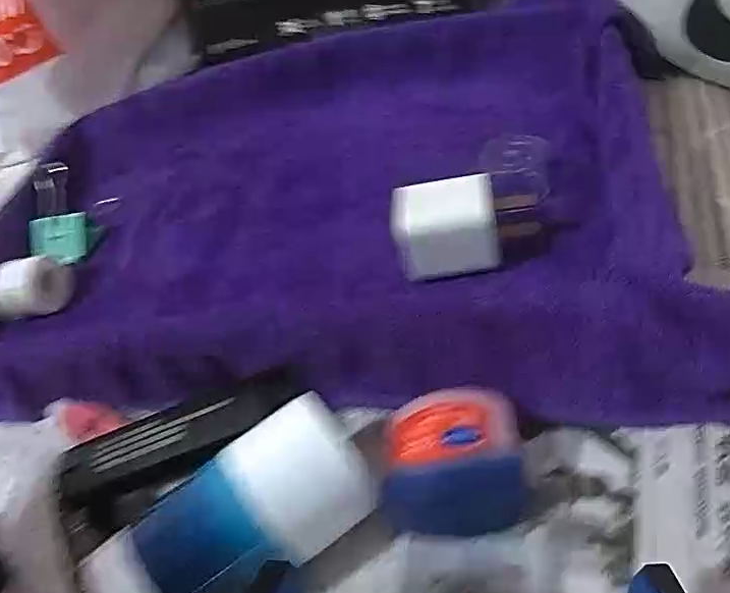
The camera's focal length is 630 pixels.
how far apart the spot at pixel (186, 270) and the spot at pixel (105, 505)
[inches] ~4 inches
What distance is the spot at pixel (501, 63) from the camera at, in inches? ~12 inches
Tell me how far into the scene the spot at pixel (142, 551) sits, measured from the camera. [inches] ~5 inches
